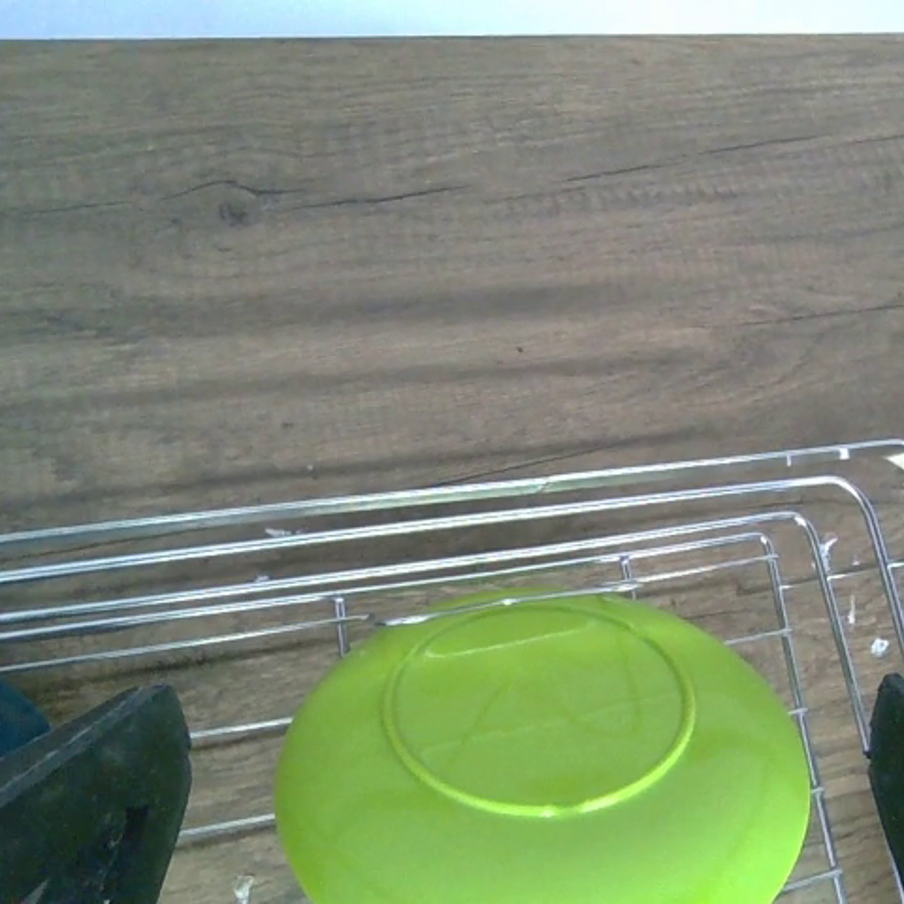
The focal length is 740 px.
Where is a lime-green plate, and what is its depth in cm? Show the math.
Location: (567, 748)
Edges: (283, 749), (801, 749)
Apparent span = 801 - 283 = 518 px
True span ~ 14.4 cm
Distance from the camera = focal length * true span / apparent span = 740 * 14.4 / 518 = 20.6 cm
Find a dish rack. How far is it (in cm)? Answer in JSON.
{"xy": [899, 592], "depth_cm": 33.5}
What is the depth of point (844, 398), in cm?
35.7
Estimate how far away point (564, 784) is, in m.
0.18
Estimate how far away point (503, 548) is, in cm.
30.6
